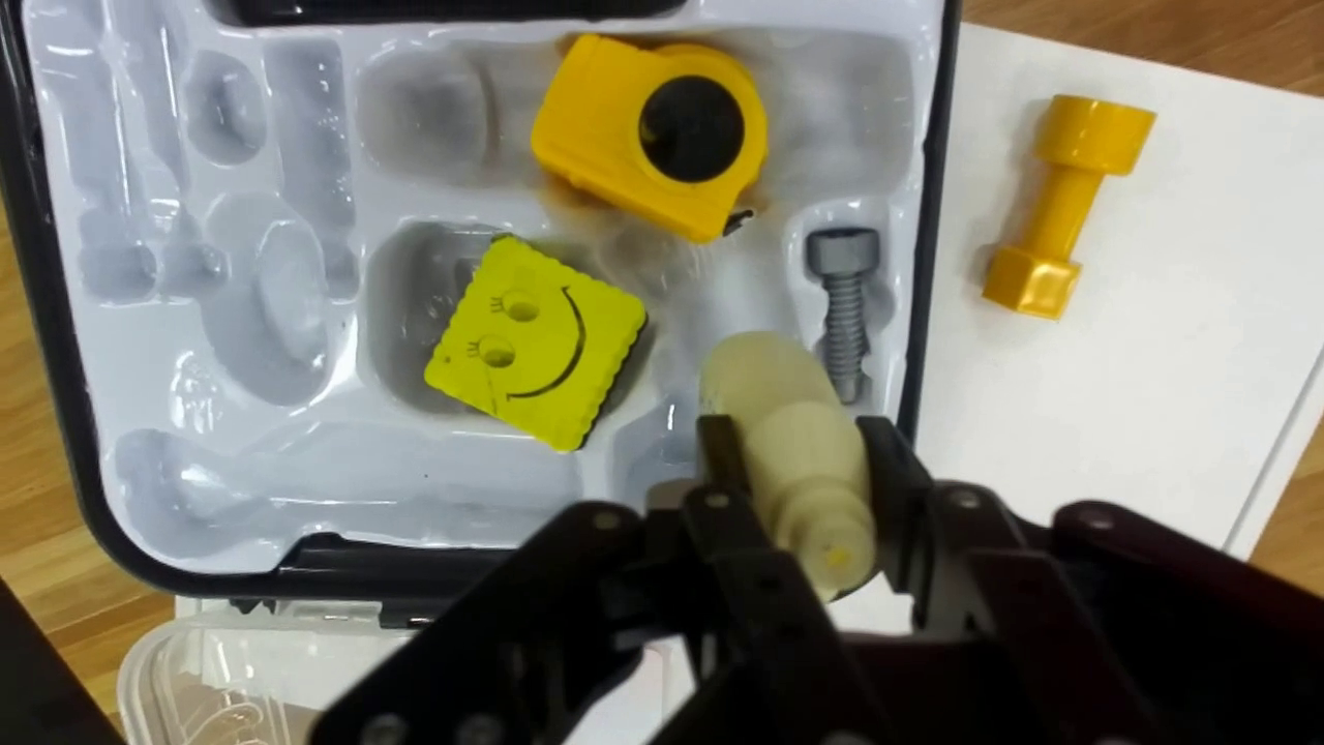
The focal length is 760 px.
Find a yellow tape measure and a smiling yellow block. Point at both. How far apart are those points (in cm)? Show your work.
Yellow tape measure: pixel (594, 118), depth ≈ 21.3 cm
Smiling yellow block: pixel (533, 347), depth ≈ 21.9 cm
Difference across the image ≈ 6.7 cm
Depth difference = 21.9 - 21.3 = 0.6 cm
Distance = √(difference across the image² + depth difference²) = √(6.7² + 0.6²) = 6.7 cm
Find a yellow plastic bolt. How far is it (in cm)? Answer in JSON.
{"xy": [1066, 208], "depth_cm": 24.2}
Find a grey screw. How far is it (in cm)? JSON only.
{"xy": [844, 299], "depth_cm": 22.1}
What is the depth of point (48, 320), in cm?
23.8
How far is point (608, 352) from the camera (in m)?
0.22
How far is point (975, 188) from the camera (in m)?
0.26
